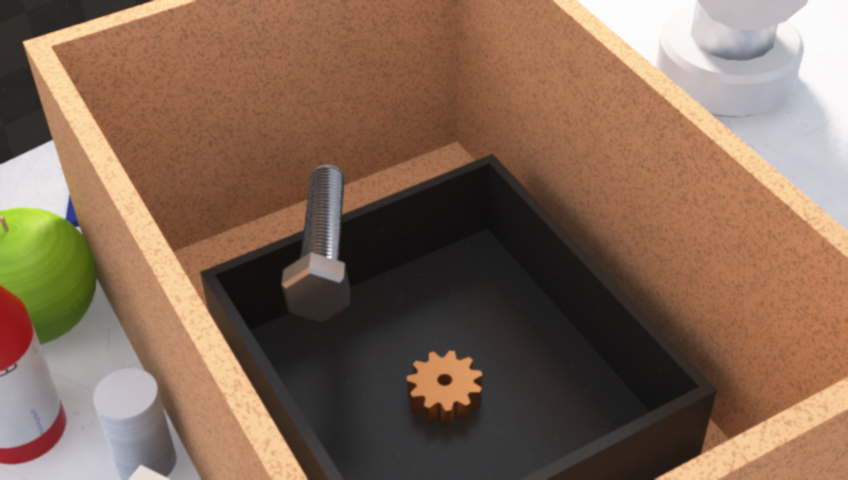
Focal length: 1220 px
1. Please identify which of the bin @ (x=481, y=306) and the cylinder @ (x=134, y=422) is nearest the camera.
The cylinder
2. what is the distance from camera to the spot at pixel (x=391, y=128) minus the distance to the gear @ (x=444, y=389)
130 mm
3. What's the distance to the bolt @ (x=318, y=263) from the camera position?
602 mm
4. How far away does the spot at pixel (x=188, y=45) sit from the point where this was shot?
652 mm
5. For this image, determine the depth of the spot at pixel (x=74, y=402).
665 mm
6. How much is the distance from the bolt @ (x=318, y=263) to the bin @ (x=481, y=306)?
134 mm
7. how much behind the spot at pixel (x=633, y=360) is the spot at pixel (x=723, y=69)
166 mm
